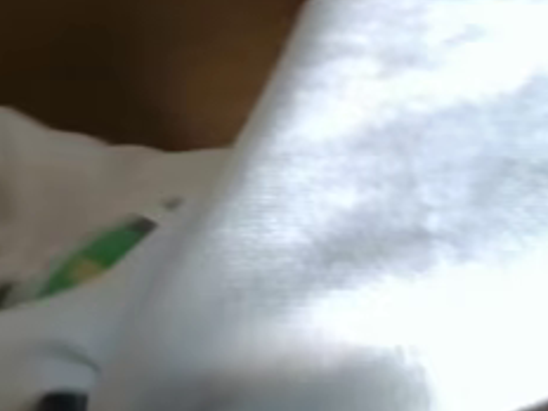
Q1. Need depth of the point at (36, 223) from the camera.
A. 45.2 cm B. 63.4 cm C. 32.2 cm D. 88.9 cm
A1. C

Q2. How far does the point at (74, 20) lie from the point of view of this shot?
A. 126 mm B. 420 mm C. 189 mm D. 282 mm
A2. B

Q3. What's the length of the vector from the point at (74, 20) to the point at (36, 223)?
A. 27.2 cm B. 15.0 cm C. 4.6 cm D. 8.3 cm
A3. B

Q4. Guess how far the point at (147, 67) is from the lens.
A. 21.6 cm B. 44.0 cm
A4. B

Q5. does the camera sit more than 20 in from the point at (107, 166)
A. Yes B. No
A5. B

